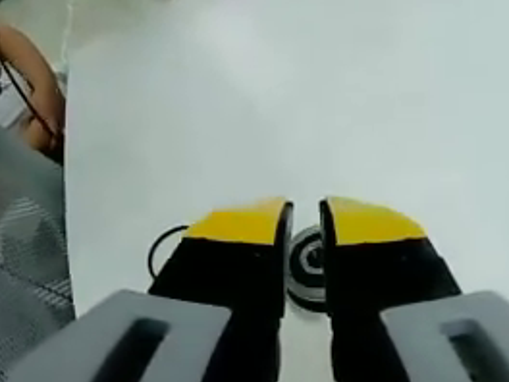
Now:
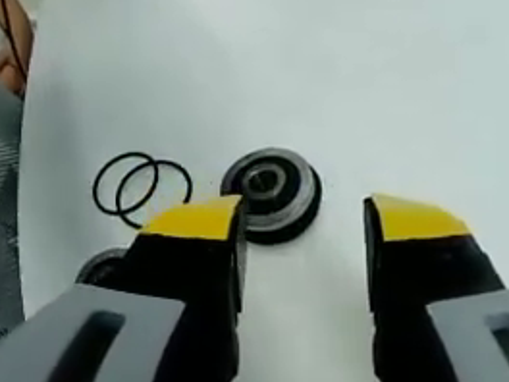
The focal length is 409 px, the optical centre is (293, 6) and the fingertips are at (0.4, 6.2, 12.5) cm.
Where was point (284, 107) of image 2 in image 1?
[309, 148]
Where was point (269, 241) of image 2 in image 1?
[313, 308]
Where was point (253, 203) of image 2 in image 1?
[303, 276]
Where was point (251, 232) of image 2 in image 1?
[297, 297]
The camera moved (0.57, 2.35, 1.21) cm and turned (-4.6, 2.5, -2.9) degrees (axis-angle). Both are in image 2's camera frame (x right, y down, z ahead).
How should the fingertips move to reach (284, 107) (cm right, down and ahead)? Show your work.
Same point in image 1: (309, 148)
Lens distortion: too large to triangulate
Depth ≈ 22.6 cm
Right of the camera = (x - centre x) · depth / focal length = (284 - 293) · 22.6 / 409 = -0.5 cm
Down from the camera = (y - centre y) · depth / focal length = (107 - 6) · 22.6 / 409 = 5.6 cm
Offset = (right, down, depth) - fingertips = (-0.5, 5.6, 22.6) - (0.4, 6.2, 12.5) = (-0.9, -0.6, 10.1) cm
Between the fingers? no
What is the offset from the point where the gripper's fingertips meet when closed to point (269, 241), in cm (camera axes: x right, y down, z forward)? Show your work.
Same point in image 1: (313, 308)
Lens distortion: too large to triangulate
Depth ≈ 15.0 cm
Right of the camera ≈ -1.0 cm
Down from the camera ≈ 9.8 cm
Offset = (right, down, depth) - fingertips = (-1.0, 9.8, 15.0) - (0.4, 6.2, 12.5) = (-1.4, 3.6, 2.5) cm
Between the fingers? no
